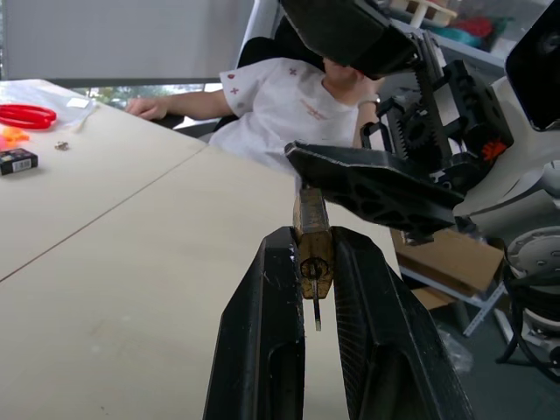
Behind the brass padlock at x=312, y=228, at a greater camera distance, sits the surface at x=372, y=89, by 82.0 cm.
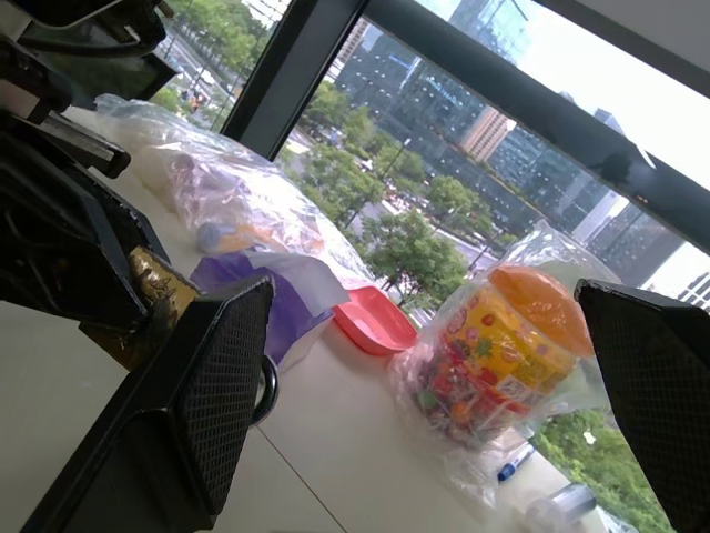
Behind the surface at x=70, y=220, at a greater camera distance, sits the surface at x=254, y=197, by 40.6 cm.
